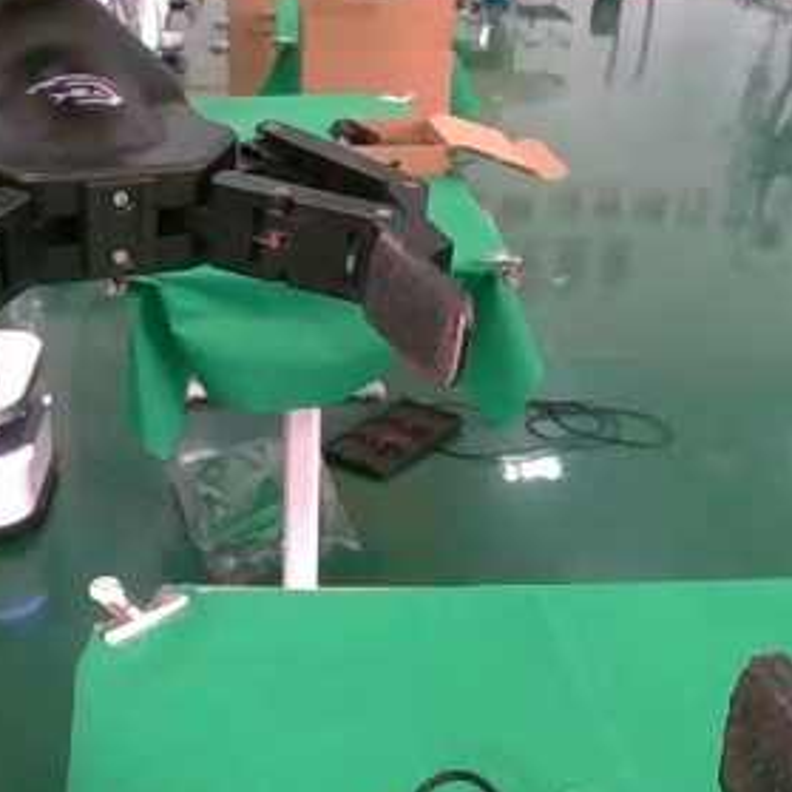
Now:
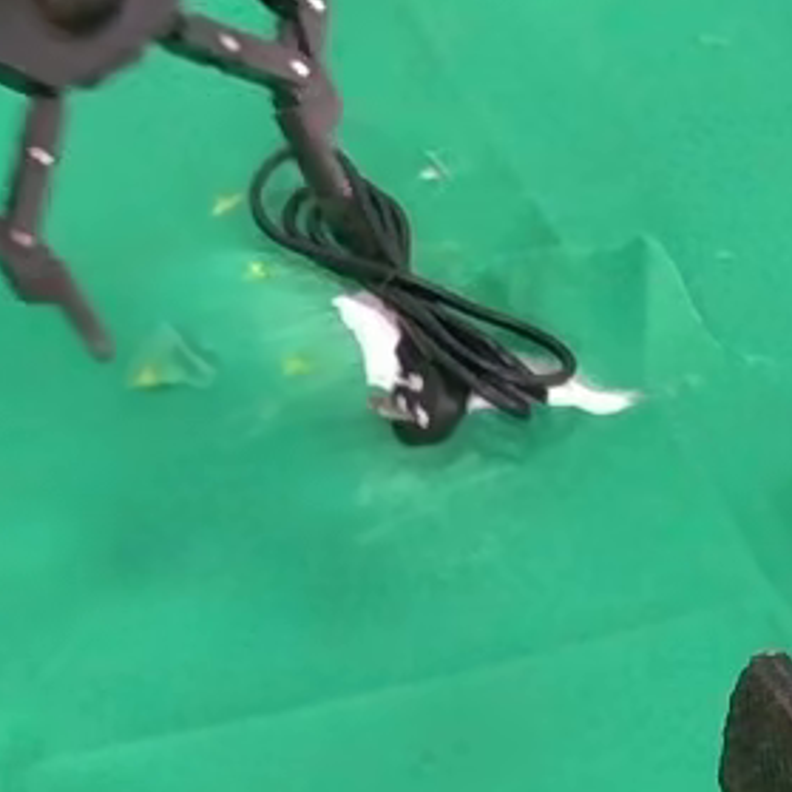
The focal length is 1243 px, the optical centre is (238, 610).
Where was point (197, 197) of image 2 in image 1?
out of view
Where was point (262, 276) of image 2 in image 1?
out of view
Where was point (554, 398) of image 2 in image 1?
out of view
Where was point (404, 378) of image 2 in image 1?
out of view
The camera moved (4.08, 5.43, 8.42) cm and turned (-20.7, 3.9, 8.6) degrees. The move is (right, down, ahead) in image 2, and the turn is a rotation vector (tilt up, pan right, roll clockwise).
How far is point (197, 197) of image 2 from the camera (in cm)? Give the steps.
Match in image 1: out of view, so can't triangulate
Depth by eye ≈ 65.7 cm
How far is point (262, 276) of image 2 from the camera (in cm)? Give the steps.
Match in image 1: out of view, so can't triangulate
Depth by eye ≈ 61.6 cm
